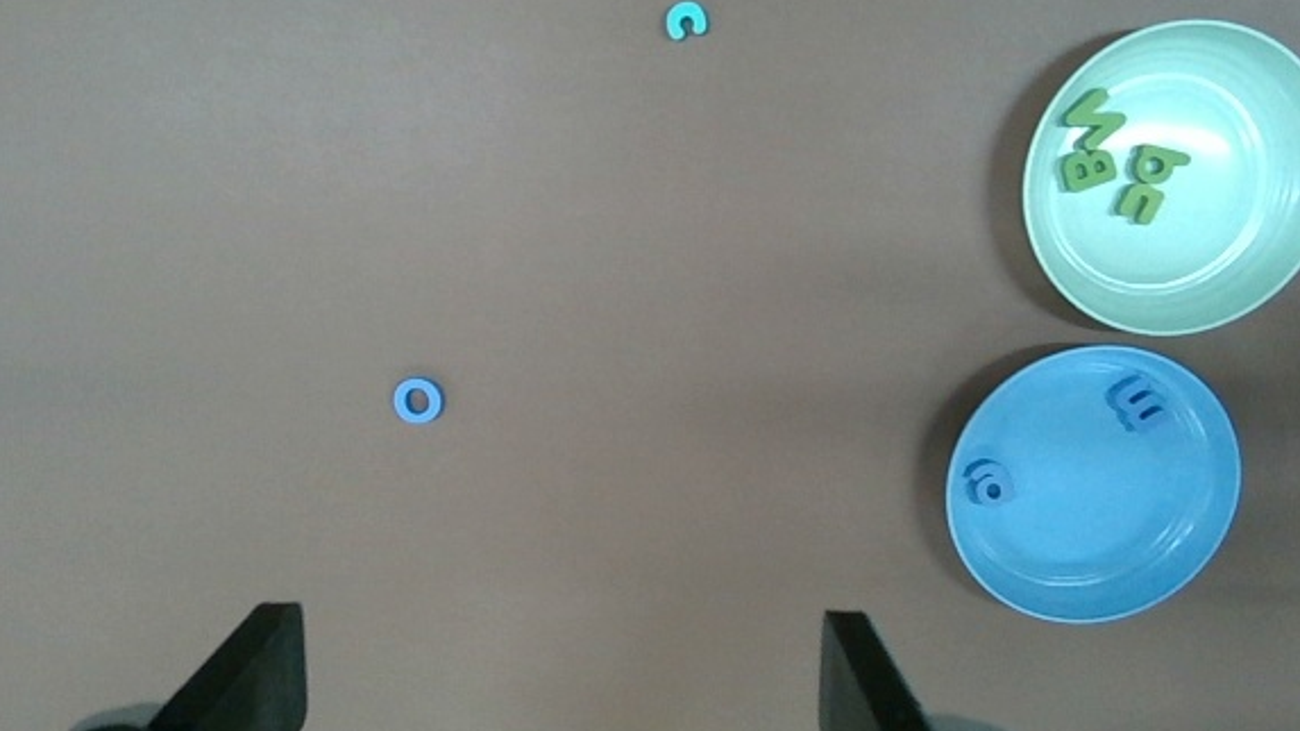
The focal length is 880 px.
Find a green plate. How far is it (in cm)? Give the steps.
Pixel: (1185, 150)
Edges: (1064, 295), (1299, 59)
Size in pixels = √((1299 − 1064)² + (295 − 59)²) = 333 px
Physical size ≈ 19.9 cm
Depth = focal length × physical size ÷ size in pixels = 880 × 19.9 ÷ 333 = 52.6 cm
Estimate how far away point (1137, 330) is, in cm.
57.0
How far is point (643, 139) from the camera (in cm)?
58.0
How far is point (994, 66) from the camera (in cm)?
56.7
